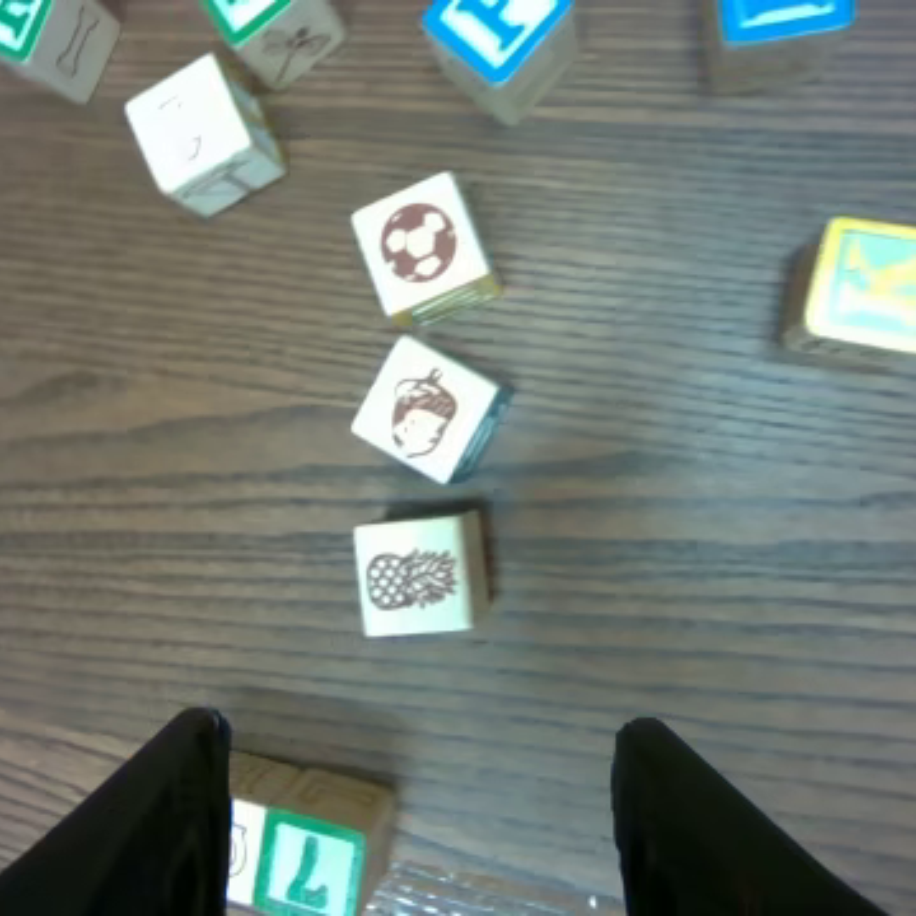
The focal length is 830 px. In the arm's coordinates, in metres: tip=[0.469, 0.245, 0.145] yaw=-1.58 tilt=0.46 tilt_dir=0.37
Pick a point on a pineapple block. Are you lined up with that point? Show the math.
Pineapple block: at (418, 573)
Going straight down, the gripper lands at: (538, 572)
Offset right in the image ≈ -0.030 m
Offset up in the image ≈ 0.003 m
Image right, in the arm's axes = (cos(yaw), sin(yaw)) = (cos(-1.58), sin(-1.58)) = (-0.009, -1.000)
Image up, in the arm's axes = (-sin(yaw), cos(yaw)) = (1.000, -0.009)
Move = offset right × image right + offset up × image up = -0.030 × (-0.009, -1.000) + 0.003 × (1.000, -0.009) = (0.003, 0.030) m
New position = tip + move = (0.469, 0.245) + (0.003, 0.030) = (0.472, 0.275) m
Length of the move = √(0.003² + 0.030²) = 0.030 m
Lined up (within 0.02 m)? 0.030 ≥ 0.02, so no
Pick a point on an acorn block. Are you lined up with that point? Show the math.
Acorn block: at (431, 410)
Going straight down, the gripper lands at: (538, 572)
Offset right in the image ≈ -0.026 m
Offset up in the image ≈ 0.046 m
Image right, in the arm's axes = (cos(yaw), sin(yaw)) = (cos(-1.58), sin(-1.58)) = (-0.009, -1.000)
Image up, in the arm's axes = (-sin(yaw), cos(yaw)) = (1.000, -0.009)
Move = offset right × image right + offset up × image up = -0.026 × (-0.009, -1.000) + 0.046 × (1.000, -0.009) = (0.046, 0.026) m
New position = tip + move = (0.469, 0.245) + (0.046, 0.026) = (0.515, 0.271) m
Length of the move = √(0.046² + 0.026²) = 0.053 m
Lined up (within 0.02 m)? 0.053 ≥ 0.02, so no
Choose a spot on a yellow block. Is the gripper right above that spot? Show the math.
Yellow block: at (884, 281)
Going straight down, the gripper lands at: (538, 572)
Offset right in the image ≈ 0.084 m
Offset up in the image ≈ 0.077 m
Image right, in the arm's axes = (cos(yaw), sin(yaw)) = (cos(-1.58), sin(-1.58)) = (-0.009, -1.000)
Image up, in the arm's axes = (-sin(yaw), cos(yaw)) = (1.000, -0.009)
Move = offset right × image right + offset up × image up = 0.084 × (-0.009, -1.000) + 0.077 × (1.000, -0.009) = (0.076, -0.085) m
New position = tip + move = (0.469, 0.245) + (0.076, -0.085) = (0.545, 0.160) m
Length of the move = √(0.076² + (-0.085)²) = 0.114 m
Lined up (within 0.02 m)? 0.114 ≥ 0.02, so no
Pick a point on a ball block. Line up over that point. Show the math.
Ball block: at (413, 248)
Going straight down, the gripper lands at: (538, 572)
Offset right in the image ≈ -0.032 m
Offset up in the image ≈ 0.090 m
Image right, in the arm's axes = (cos(yaw), sin(yaw)) = (cos(-1.58), sin(-1.58)) = (-0.009, -1.000)
Image up, in the arm's axes = (-sin(yaw), cos(yaw)) = (1.000, -0.009)
Move = offset right × image right + offset up × image up = -0.032 × (-0.009, -1.000) + 0.090 × (1.000, -0.009) = (0.090, 0.031) m
New position = tip + move = (0.469, 0.245) + (0.090, 0.031) = (0.559, 0.276) m
Length of the move = √(0.090² + 0.031²) = 0.095 m
Lined up before moving (within 0.02 m)? 0.095 ≥ 0.02, so no
